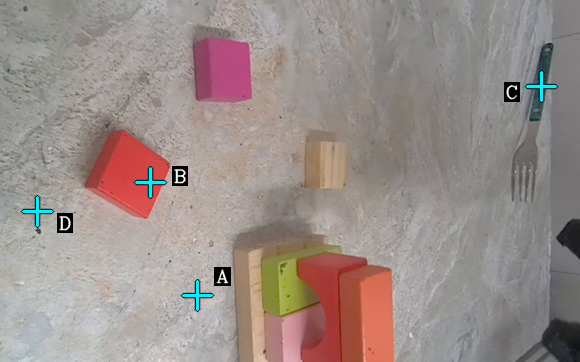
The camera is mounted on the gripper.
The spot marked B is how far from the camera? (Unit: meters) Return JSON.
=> {"result_m": 0.210}
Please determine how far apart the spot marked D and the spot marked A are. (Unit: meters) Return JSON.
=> {"result_m": 0.101}
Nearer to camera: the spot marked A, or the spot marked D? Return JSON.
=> {"result": "spot marked D"}
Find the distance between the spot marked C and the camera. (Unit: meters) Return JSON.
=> {"result_m": 0.648}
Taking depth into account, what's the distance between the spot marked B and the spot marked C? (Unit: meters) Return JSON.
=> {"result_m": 0.597}
